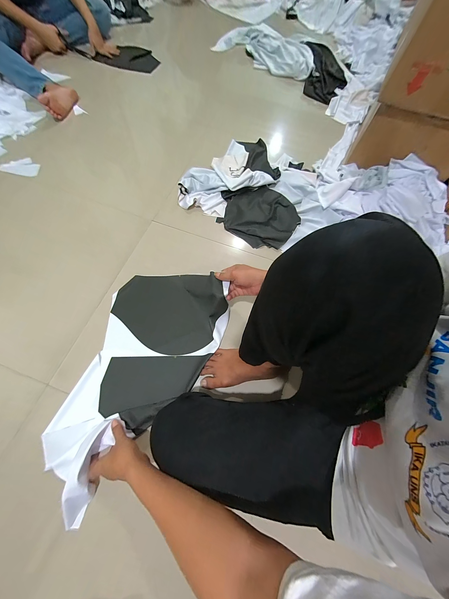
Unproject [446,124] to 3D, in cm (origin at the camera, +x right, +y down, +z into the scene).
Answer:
(72.0, -56.8, 67.9)

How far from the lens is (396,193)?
2.498 feet

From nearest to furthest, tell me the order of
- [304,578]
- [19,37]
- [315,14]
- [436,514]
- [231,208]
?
1. [436,514]
2. [304,578]
3. [231,208]
4. [19,37]
5. [315,14]

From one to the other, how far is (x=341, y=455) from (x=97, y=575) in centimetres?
55.2

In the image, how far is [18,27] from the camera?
0.94 meters

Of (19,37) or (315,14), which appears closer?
(19,37)

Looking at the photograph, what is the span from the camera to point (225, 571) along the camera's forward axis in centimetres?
24.2

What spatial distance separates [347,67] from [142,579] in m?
2.19

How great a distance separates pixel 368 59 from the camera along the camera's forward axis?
1191 millimetres

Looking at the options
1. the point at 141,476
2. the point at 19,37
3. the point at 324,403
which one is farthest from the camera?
the point at 19,37

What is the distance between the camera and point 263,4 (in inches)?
54.01

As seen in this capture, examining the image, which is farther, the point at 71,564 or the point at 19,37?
the point at 19,37

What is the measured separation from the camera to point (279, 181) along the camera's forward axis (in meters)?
0.78

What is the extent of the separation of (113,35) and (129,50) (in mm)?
235

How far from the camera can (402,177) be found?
0.79m

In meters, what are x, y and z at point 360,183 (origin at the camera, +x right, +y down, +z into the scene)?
(0.497, -0.423, 0.767)

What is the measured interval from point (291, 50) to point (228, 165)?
87.3 centimetres

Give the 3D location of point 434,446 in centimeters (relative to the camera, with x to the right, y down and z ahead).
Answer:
(19.7, 13.8, 19.6)

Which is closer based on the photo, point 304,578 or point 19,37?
point 304,578

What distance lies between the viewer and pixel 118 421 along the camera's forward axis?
51.7 centimetres

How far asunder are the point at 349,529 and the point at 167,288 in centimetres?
63.9

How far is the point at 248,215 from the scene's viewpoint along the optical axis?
0.77m

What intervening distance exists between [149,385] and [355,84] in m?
1.74
